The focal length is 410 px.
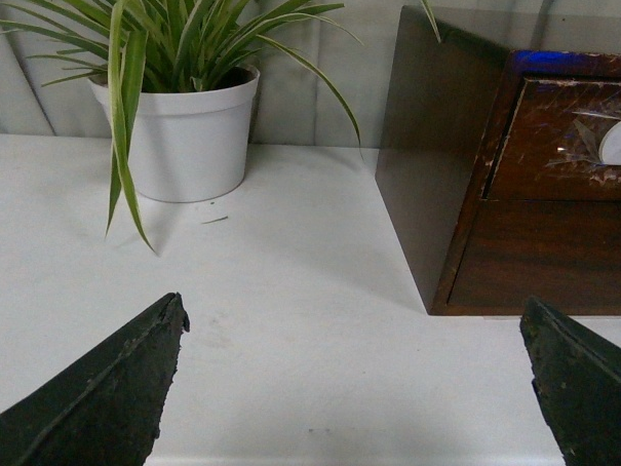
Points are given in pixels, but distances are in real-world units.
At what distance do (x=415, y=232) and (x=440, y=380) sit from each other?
136mm

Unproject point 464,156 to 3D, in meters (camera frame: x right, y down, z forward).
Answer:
(0.103, -0.051, 0.273)

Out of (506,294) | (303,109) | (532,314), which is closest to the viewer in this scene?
(532,314)

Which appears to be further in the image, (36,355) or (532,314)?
(36,355)

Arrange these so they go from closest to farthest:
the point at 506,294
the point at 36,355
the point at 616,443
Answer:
the point at 616,443 < the point at 36,355 < the point at 506,294

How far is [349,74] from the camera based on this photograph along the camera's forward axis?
54.8 centimetres

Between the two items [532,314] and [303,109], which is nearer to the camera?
[532,314]

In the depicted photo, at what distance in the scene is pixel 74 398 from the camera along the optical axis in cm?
6.4

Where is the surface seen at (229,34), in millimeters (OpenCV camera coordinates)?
(-84, -206, 422)

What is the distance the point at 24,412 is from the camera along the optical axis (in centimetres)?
6.2

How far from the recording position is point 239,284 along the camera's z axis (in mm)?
358

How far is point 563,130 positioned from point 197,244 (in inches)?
12.45

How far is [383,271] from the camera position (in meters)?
0.38

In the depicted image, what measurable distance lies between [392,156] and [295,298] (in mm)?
208

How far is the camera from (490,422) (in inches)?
10.31

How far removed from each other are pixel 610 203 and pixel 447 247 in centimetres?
11.2

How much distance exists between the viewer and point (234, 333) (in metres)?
0.31

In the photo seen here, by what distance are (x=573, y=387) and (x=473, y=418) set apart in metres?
0.21

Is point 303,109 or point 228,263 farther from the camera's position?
point 303,109

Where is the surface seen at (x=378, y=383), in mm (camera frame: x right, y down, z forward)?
(47, 104, 281)

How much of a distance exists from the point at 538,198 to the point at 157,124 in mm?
333

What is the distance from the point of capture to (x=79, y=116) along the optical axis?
1.927 feet

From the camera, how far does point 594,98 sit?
0.23m
